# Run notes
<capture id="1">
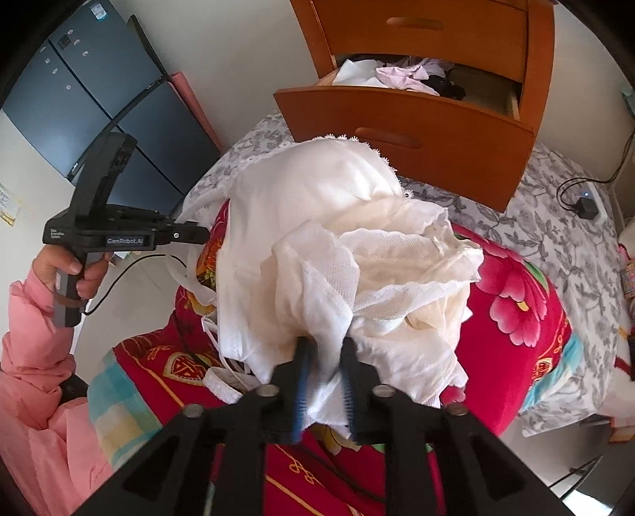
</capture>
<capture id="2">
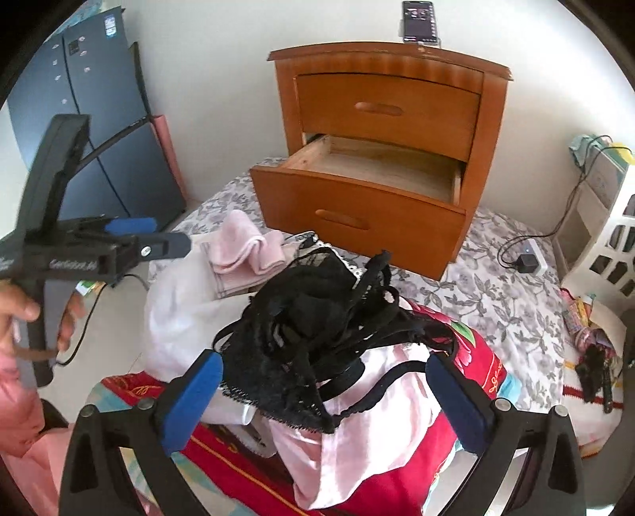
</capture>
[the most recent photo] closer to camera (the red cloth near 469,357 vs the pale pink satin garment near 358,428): The pale pink satin garment
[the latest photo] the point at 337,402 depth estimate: 15 cm
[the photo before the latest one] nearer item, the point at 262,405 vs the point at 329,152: The point at 262,405
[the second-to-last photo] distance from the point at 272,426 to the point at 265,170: 15 cm
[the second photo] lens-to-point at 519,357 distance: 38 cm
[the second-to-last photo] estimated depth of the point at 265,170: 16 cm
